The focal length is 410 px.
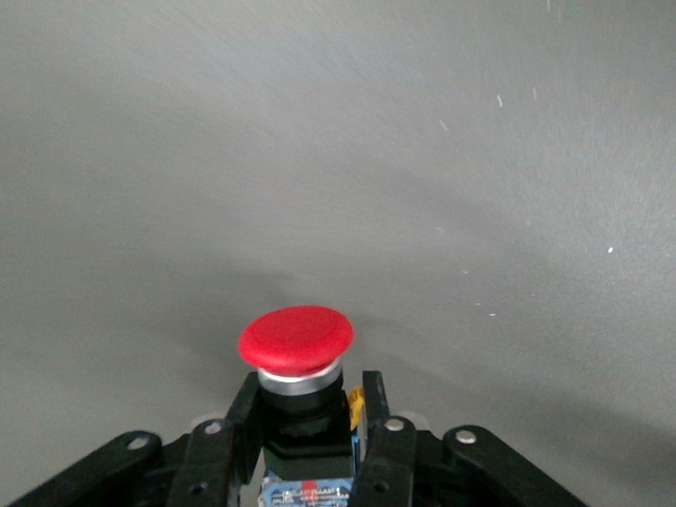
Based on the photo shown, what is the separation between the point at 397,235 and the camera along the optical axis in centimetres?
18.5

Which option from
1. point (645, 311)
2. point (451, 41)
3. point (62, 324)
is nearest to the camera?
point (451, 41)

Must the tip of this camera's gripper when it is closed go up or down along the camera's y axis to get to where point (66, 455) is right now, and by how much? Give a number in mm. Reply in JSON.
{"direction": "down", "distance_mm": 50}

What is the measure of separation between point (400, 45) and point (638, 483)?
0.793 ft

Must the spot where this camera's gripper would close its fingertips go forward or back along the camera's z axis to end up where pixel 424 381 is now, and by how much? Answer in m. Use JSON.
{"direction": "forward", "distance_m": 0.038}

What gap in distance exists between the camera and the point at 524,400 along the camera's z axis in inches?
7.91

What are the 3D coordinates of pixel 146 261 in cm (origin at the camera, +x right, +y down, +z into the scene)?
(-9.5, 0.2, 19.8)

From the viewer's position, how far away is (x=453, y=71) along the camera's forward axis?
0.547 ft

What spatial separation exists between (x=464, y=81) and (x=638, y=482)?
0.708ft

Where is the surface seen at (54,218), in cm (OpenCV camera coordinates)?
(-13.8, -1.9, 19.6)

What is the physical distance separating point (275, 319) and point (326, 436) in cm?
4.3

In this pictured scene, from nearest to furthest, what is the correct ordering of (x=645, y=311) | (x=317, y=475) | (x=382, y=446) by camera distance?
1. (x=382, y=446)
2. (x=317, y=475)
3. (x=645, y=311)

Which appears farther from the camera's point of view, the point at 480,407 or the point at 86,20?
the point at 480,407

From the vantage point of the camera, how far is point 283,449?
134 mm

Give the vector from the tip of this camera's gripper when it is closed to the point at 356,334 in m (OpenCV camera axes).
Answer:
(0.018, -0.025, 0.034)

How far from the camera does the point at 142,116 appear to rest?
0.18 metres

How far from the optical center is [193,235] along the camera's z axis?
7.59 inches

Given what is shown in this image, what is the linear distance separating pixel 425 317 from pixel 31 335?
0.20m

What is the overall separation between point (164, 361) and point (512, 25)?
8.74 inches

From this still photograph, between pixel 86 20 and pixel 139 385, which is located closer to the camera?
pixel 86 20

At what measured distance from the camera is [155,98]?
0.18 meters

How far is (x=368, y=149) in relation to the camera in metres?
0.18

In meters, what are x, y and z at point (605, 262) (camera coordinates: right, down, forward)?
(0.118, 0.002, 0.181)

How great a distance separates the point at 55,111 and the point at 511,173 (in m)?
0.20

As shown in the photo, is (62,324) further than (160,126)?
Yes

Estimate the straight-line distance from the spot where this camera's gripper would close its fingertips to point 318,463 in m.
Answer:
0.03

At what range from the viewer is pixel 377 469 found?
0.09 m
